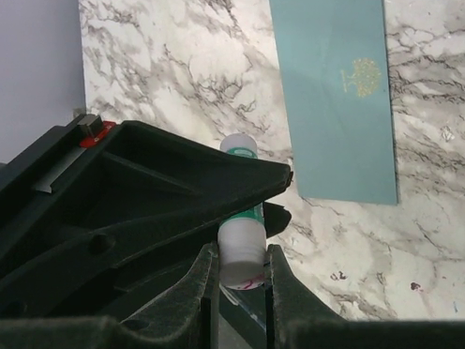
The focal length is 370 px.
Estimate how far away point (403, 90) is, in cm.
28.7
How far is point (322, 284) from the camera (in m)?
0.417
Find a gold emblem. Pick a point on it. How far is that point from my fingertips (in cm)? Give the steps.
Where the fingertips would meet: at (249, 250), depth ≈ 14.9 cm
Gold emblem: at (366, 77), depth ≈ 30.3 cm
Ahead = object depth - fingertip depth = 30.3 - 14.9 = 15.4 cm
Right of the fingertips ≈ 9.1 cm
Down from the fingertips ≈ -12.3 cm
Straight-line distance = sqrt(ahead^2 + right^2 + down^2) = sqrt(15.4^2 + 9.1^2 + (-12.3)^2) = 21.7 cm
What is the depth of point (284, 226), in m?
0.176
